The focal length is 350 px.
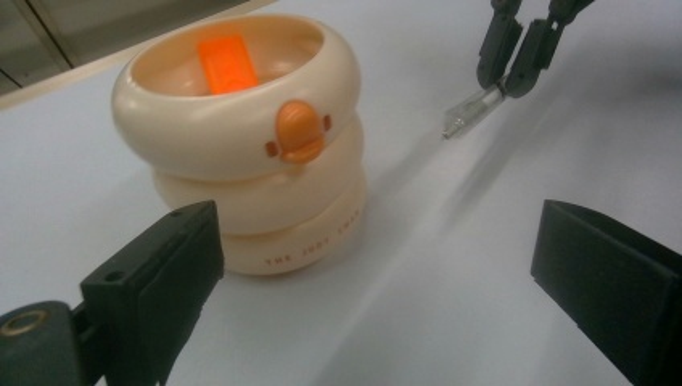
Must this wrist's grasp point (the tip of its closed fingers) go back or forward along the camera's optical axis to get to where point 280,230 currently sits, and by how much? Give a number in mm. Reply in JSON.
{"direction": "forward", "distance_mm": 38}

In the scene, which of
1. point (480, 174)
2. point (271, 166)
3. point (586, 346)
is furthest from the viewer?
point (480, 174)

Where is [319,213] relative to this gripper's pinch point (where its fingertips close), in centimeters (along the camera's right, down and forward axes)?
(-1.9, 0.1, 4.0)

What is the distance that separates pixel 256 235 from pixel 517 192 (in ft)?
0.500

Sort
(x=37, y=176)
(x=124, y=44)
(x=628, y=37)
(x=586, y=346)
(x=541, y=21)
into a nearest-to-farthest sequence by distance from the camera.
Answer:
(x=586, y=346) < (x=541, y=21) < (x=37, y=176) < (x=628, y=37) < (x=124, y=44)

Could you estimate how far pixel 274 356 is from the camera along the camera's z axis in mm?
153

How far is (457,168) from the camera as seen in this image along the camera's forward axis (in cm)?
22.5

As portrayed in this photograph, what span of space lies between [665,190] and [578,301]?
17.9 centimetres

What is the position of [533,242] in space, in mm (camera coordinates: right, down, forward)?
(100, 25, 182)

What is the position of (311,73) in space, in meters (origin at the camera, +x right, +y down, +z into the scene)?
(-0.011, -0.042, 0.121)

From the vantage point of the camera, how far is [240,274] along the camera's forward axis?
183 millimetres

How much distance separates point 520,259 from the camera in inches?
6.90

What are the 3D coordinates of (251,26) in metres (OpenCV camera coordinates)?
(-0.044, -0.082, 0.170)

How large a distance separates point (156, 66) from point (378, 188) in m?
0.134

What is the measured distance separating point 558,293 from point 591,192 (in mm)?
151

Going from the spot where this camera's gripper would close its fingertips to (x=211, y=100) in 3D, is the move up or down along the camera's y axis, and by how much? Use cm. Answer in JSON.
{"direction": "up", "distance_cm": 3.8}

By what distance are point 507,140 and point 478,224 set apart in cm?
8.1

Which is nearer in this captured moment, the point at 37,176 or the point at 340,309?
the point at 340,309

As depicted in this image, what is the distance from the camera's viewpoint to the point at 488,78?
0.200m

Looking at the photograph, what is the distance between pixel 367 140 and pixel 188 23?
1.596 metres

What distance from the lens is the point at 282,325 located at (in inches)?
6.39

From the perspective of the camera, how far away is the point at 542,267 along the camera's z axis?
3.54 inches

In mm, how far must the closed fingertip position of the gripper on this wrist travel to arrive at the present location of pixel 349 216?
58

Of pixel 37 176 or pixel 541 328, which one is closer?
pixel 541 328

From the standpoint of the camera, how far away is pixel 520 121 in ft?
0.831

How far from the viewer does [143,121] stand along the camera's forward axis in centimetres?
12.0

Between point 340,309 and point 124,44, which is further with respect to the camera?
point 124,44
